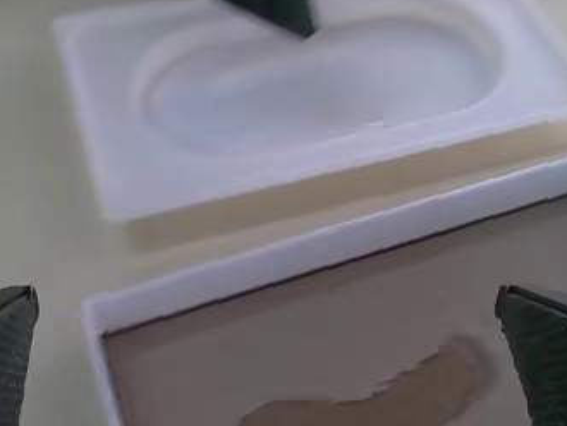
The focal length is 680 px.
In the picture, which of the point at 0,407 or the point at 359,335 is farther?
the point at 359,335

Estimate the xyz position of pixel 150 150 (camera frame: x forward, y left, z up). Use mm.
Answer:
(216, 43, 20)

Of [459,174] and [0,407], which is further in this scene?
[459,174]

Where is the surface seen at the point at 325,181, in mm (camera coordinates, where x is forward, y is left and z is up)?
(216, -13, 10)

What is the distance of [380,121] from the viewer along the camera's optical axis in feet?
0.761

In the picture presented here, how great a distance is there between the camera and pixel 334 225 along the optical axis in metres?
0.199

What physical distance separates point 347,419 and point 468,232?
7.1 cm

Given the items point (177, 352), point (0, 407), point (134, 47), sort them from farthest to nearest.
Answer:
point (134, 47), point (177, 352), point (0, 407)

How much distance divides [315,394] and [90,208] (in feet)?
0.283

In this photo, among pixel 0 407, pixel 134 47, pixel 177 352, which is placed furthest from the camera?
pixel 134 47

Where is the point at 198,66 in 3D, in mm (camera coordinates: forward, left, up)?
(239, 30, 51)

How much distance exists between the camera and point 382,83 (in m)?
0.242

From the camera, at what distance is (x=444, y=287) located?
199 mm

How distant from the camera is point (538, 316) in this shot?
0.093 metres

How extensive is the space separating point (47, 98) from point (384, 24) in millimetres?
125

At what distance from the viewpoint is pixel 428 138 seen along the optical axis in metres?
0.230

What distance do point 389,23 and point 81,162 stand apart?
126 mm

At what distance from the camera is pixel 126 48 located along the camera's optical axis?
0.240 metres

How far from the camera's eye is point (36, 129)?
216 millimetres

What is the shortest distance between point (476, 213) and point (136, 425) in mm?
119

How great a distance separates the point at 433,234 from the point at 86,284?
0.103 m

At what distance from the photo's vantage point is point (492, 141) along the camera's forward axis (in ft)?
0.760
